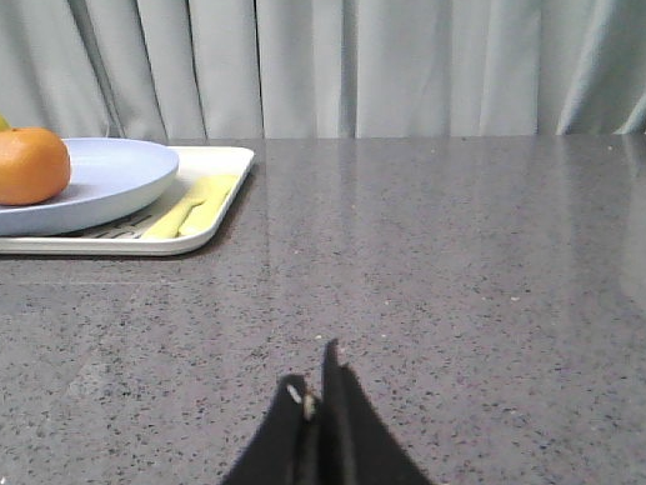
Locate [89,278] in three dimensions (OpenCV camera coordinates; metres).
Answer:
(-0.148, 0.023, 0.388)

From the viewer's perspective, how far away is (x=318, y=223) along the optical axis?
475 mm

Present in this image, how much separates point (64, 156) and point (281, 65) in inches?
12.33

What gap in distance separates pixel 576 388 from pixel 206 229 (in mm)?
253

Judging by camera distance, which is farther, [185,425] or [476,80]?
[476,80]

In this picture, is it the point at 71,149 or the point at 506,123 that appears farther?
the point at 506,123

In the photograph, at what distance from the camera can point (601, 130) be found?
73.6 centimetres

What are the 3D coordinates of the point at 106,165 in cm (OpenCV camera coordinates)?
(-20.5, -7.3, 58.2)

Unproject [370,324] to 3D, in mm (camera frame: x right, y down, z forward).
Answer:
(25, 44, 330)

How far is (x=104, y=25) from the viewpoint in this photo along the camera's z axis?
70.5cm

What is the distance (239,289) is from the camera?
37.0 cm

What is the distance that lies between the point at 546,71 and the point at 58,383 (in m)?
0.627

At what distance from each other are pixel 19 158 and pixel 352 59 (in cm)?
39.6

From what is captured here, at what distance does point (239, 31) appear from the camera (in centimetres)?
71.3

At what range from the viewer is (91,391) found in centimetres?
27.7

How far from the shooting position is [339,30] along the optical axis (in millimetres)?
700

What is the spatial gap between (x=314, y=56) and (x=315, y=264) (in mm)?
399

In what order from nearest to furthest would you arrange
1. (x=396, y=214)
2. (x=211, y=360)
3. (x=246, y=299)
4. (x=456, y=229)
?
(x=211, y=360), (x=246, y=299), (x=456, y=229), (x=396, y=214)

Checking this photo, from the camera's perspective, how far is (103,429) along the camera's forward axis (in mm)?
253

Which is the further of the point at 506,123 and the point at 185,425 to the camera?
the point at 506,123

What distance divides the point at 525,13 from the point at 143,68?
439mm

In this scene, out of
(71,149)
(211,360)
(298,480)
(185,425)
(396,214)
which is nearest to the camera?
(298,480)

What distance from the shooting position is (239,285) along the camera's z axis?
37.6 cm
